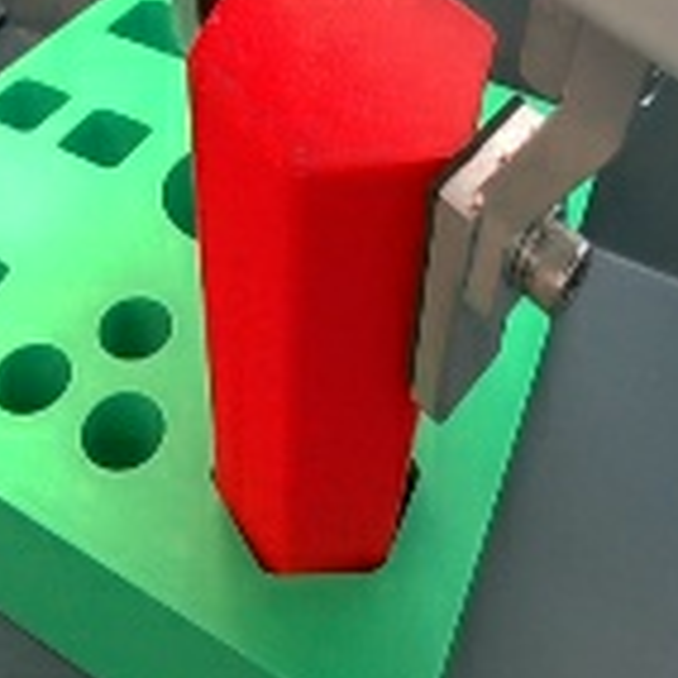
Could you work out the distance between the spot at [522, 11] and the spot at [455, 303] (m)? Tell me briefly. I'd say 0.241 metres.
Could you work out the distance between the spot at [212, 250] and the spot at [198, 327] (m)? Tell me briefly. I'd say 0.088 metres.
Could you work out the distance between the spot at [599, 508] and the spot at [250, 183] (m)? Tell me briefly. I'd say 0.184 metres.
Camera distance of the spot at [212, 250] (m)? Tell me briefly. I'd estimate 0.135 metres.
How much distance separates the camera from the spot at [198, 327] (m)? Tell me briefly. Estimated at 0.221 metres.
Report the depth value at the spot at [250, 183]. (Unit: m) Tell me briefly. It's roughly 0.117 metres from the lens.
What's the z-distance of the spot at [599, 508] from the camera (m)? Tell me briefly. About 0.256 metres.
